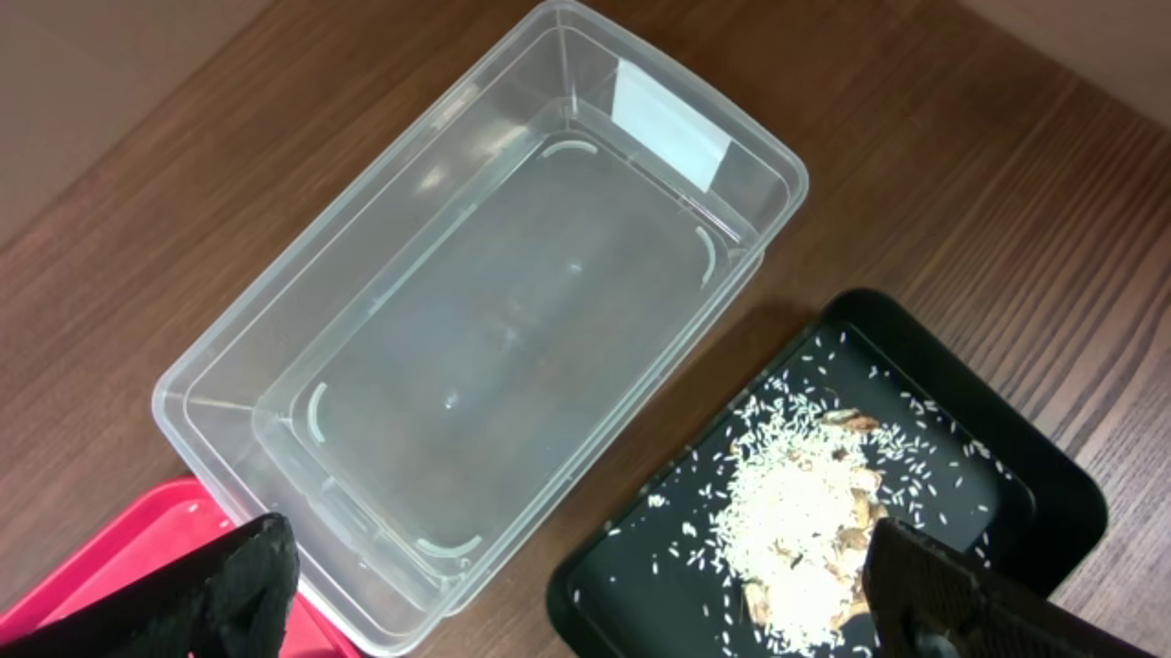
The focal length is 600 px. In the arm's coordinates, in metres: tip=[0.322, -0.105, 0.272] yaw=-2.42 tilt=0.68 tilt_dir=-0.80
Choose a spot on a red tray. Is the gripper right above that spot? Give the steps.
Red tray: at (172, 520)
Spot straight below the gripper: (597, 497)
Offset right in the picture ≈ -0.272 m
Offset up in the picture ≈ -0.017 m
Picture right, in the arm's axes = (cos(yaw), sin(yaw)) = (cos(-2.42), sin(-2.42)) = (-0.751, -0.661)
Picture up, in the arm's axes = (-sin(yaw), cos(yaw)) = (0.661, -0.751)
Move = offset right * picture right + offset up * picture up = -0.272 * (-0.751, -0.661) + (-0.017) * (0.661, -0.751) = (0.193, 0.193) m
Target = tip + move = (0.322, -0.105) + (0.193, 0.193) = (0.515, 0.088) m
Distance to move = sqrt(0.193^2 + 0.193^2) = 0.273 m
Lined up (within 0.02 m)? 0.273 >= 0.02, so no
